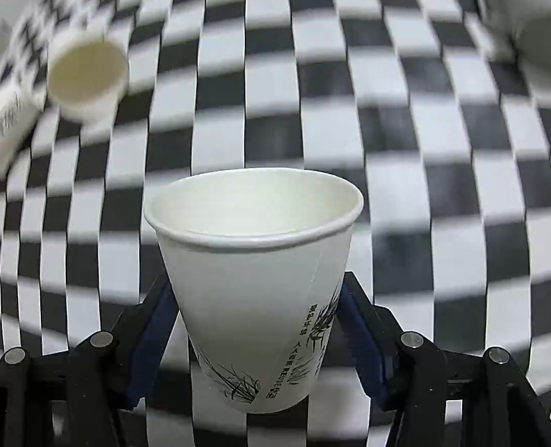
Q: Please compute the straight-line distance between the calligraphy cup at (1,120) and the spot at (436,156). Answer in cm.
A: 33.5 centimeters
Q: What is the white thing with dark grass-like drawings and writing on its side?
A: A paper cup
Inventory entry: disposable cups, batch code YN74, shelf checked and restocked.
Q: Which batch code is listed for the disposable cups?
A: The batch code listed is YN74.
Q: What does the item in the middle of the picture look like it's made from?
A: It seems to be made of paper.
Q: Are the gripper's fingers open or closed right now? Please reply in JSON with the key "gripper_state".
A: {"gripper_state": "open"}
